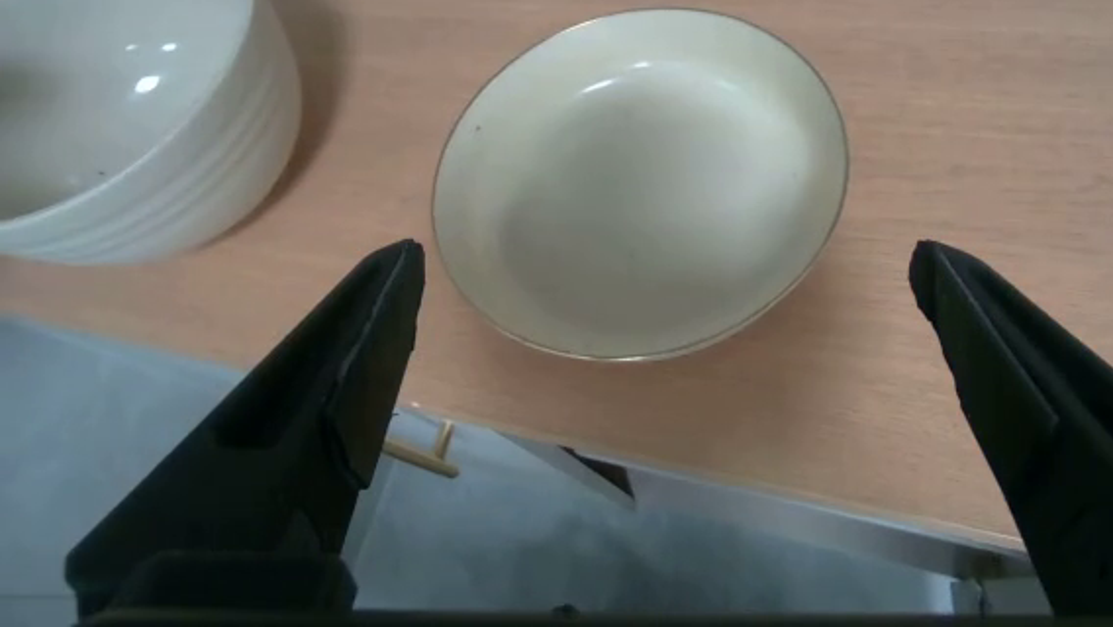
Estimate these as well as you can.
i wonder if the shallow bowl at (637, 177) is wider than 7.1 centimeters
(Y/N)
Y.
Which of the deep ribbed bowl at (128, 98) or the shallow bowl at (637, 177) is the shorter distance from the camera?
The shallow bowl.
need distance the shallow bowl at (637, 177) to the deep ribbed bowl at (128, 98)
Approx. 23.8 centimeters.
